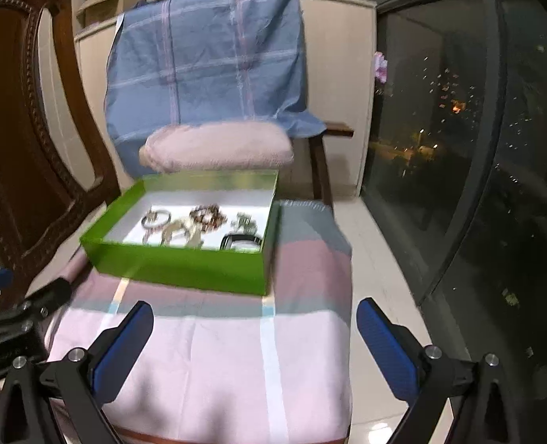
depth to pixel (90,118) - 0.338 metres.
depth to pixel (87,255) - 0.287 metres.
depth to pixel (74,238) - 0.324 metres.
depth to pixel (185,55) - 0.859 metres.
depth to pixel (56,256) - 0.276 metres.
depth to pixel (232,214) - 0.428 metres.
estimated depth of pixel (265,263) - 0.272 metres.
